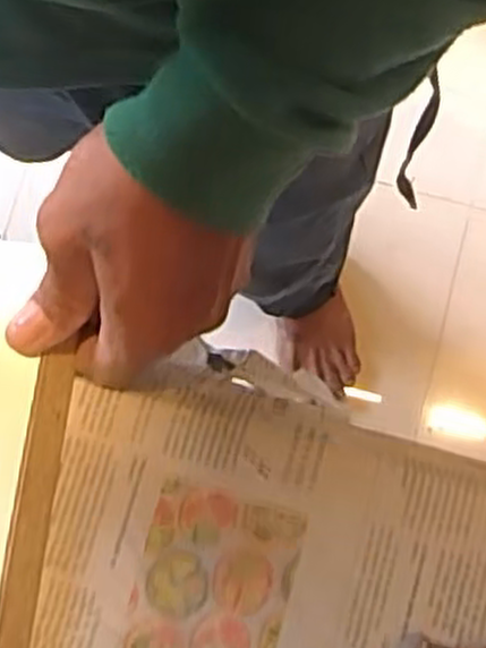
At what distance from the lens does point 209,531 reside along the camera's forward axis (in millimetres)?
382

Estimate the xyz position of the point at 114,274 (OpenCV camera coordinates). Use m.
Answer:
(-0.048, -0.019, 0.329)

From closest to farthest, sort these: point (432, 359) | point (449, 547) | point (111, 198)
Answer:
point (111, 198)
point (449, 547)
point (432, 359)

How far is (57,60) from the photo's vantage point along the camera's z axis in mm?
386

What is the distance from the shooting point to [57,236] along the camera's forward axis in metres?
0.335

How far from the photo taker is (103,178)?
315mm

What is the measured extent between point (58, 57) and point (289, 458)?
0.203 meters

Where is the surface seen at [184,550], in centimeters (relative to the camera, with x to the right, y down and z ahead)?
(-2.5, 9.5, 38.2)

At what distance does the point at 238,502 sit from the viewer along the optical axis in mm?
382

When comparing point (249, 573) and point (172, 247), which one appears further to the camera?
point (249, 573)

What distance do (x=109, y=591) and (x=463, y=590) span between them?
149 millimetres

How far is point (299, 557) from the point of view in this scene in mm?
376

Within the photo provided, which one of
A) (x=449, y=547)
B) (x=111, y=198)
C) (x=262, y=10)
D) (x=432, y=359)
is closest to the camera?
(x=262, y=10)

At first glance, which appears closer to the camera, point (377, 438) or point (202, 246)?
point (202, 246)

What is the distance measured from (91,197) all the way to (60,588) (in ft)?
0.561

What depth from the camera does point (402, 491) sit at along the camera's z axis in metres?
0.380

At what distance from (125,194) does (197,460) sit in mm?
130

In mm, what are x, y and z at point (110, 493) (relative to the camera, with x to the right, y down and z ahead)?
(-57, 73, 389)

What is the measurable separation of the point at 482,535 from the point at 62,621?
0.590 feet

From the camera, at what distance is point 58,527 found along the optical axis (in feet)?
1.271

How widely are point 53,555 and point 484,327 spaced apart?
880 mm

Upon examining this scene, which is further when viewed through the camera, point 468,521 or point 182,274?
point 468,521

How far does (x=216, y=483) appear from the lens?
1.261 feet
